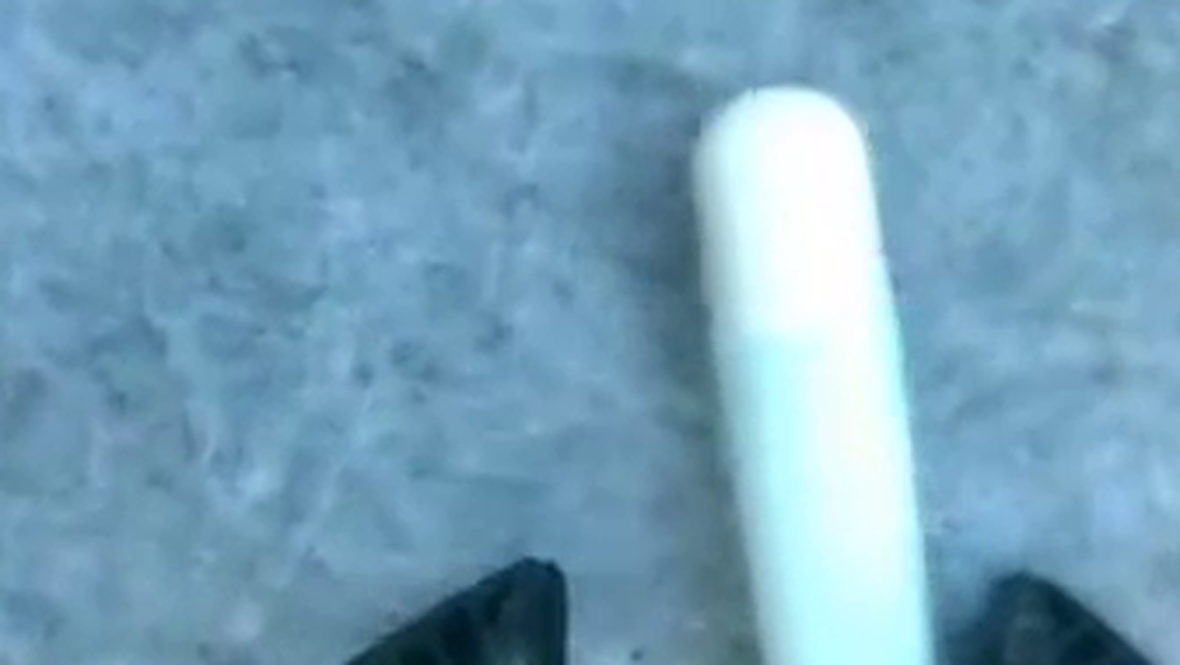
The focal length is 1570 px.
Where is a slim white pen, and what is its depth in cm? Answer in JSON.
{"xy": [789, 201], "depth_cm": 9.8}
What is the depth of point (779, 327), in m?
0.10
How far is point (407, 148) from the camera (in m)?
0.10
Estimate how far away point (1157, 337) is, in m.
0.11
